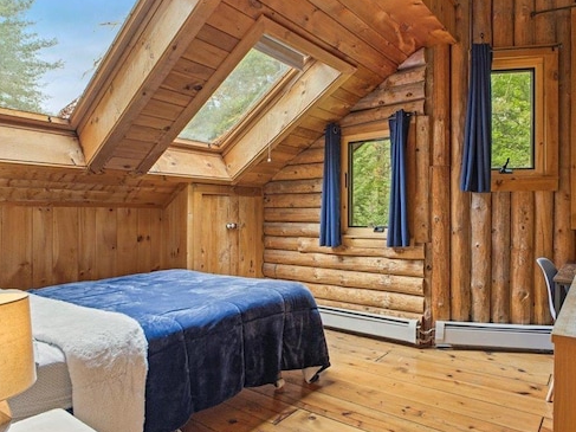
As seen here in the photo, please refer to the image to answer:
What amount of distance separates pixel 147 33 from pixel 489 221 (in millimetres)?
3069

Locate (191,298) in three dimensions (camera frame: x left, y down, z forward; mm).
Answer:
(597, 516, 2548)

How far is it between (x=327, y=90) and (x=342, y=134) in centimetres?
74

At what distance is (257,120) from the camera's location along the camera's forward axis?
4.10 metres

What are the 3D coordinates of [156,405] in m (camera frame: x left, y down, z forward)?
(0.62, 0.91, 1.97)

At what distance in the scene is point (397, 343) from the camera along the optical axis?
3709mm

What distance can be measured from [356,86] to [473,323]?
8.06ft

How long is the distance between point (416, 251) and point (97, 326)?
2757 mm

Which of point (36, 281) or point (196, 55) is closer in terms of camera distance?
point (196, 55)

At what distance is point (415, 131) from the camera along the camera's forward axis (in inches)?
145

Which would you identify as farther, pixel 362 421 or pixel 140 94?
pixel 140 94

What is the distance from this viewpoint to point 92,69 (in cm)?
281

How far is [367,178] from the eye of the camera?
4.17 m

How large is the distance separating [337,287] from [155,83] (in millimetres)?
2717

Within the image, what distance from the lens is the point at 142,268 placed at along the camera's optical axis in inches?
162

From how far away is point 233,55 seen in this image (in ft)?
9.15

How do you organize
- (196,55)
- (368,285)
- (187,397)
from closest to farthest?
(187,397) → (196,55) → (368,285)

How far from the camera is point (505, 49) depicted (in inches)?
132

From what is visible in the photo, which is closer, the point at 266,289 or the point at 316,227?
the point at 266,289

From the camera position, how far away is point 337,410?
247cm

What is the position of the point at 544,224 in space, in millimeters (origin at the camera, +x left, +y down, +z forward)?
(-2211, 70, 3268)

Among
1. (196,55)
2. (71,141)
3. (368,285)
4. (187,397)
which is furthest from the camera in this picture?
(368,285)

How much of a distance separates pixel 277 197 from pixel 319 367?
2.45 metres
